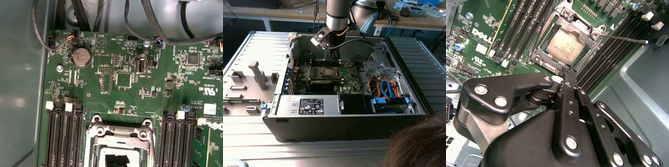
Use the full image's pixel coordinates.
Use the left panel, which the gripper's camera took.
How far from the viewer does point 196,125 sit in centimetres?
20.2

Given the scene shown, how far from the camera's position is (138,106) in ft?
0.696

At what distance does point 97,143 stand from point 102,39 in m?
0.114

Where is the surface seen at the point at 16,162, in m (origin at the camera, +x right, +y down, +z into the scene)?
(-0.084, 0.070, 0.165)

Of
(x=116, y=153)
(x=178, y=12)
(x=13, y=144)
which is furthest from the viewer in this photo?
(x=178, y=12)

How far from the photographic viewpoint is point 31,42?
6.92 inches

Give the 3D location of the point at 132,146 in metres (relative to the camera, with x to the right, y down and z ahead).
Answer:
(0.022, 0.067, 0.204)

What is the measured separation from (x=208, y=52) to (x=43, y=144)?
0.687ft

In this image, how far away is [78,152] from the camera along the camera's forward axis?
0.210 m

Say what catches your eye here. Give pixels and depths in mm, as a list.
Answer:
- cpu cover [116, 132]: 206 mm

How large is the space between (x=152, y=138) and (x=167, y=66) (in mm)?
79

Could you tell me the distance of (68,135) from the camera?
0.685 ft

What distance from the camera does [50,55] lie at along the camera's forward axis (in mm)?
213

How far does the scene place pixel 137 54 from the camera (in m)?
0.213

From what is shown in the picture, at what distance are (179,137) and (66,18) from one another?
0.190 metres

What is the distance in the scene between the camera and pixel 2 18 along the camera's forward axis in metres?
0.128

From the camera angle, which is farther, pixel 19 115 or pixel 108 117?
pixel 108 117

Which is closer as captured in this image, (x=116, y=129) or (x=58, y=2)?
(x=116, y=129)
